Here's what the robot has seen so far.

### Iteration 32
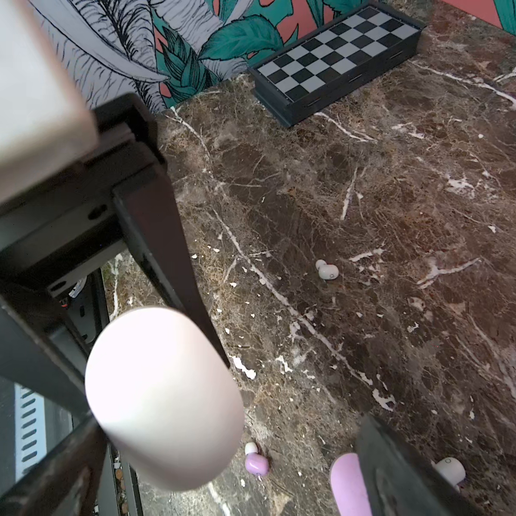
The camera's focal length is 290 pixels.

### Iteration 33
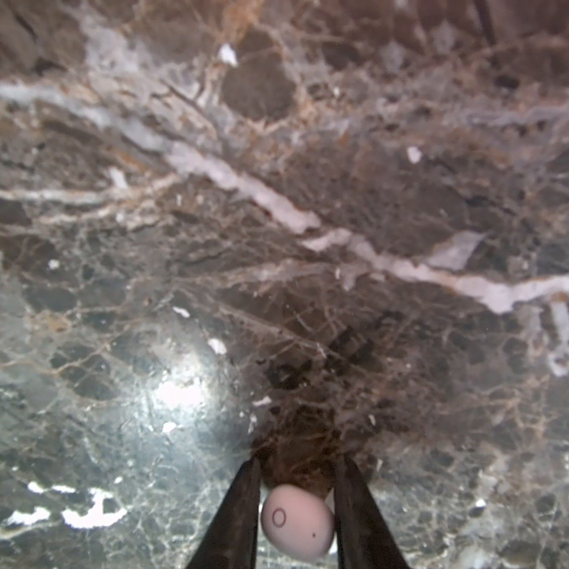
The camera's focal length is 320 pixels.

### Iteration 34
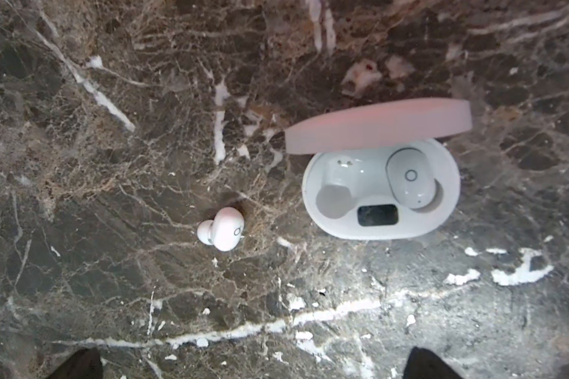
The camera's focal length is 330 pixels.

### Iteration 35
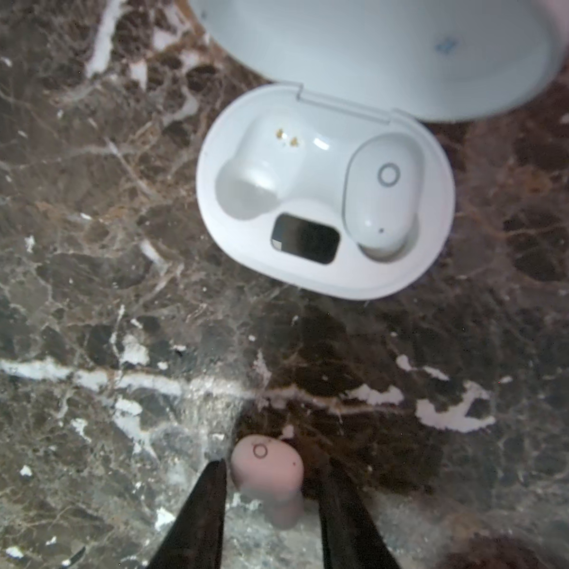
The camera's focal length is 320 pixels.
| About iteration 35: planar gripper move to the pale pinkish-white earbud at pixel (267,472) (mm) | right: 0, up: 4 |
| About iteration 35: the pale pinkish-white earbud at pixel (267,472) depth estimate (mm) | 91 |
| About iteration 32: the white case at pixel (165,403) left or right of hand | left |
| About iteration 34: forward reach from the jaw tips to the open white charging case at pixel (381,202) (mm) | 53 |
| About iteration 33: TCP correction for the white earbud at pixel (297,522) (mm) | right: 2, down: 3 |
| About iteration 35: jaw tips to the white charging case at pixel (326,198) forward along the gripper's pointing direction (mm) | 13 |
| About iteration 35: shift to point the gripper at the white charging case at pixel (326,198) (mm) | right: 14, up: 73 |
